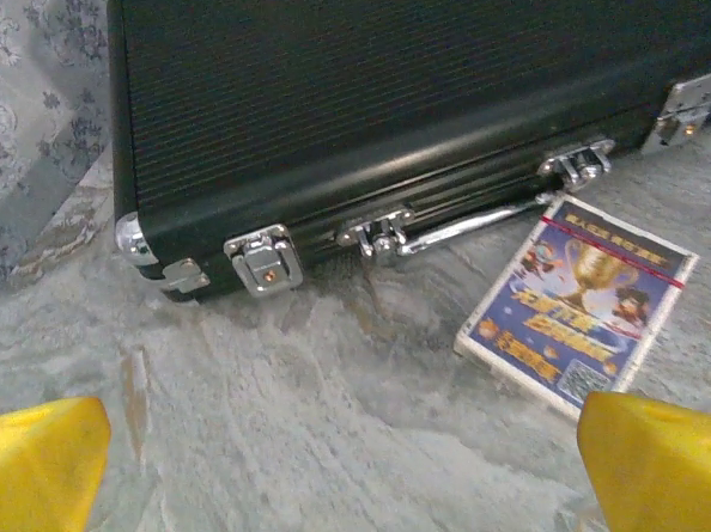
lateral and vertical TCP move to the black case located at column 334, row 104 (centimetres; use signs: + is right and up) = -0.3, 4.0
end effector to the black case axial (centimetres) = 13.5
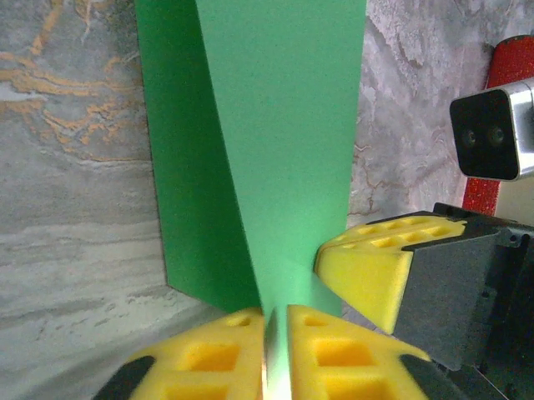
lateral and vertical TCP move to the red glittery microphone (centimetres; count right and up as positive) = 21.1, 5.9
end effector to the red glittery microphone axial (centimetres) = 24.8
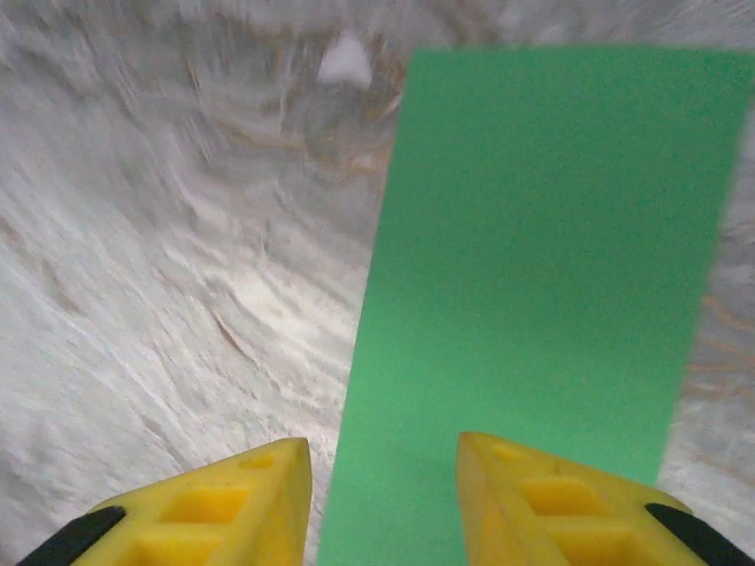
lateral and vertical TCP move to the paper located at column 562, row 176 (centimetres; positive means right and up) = 5.5, 4.2
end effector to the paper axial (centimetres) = 7.1
